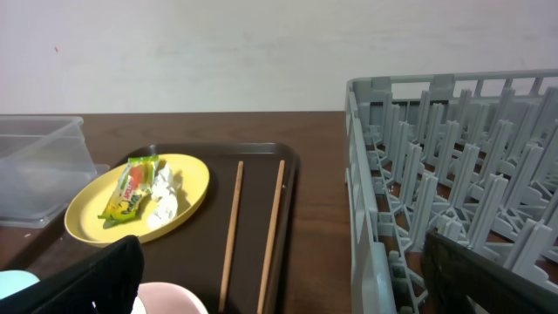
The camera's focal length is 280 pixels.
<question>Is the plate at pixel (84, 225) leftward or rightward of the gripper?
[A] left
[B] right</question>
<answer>[A] left</answer>
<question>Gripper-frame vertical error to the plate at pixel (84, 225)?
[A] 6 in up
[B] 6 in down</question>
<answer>[B] 6 in down</answer>
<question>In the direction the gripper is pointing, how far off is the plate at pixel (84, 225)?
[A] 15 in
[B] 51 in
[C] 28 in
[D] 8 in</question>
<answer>[D] 8 in</answer>
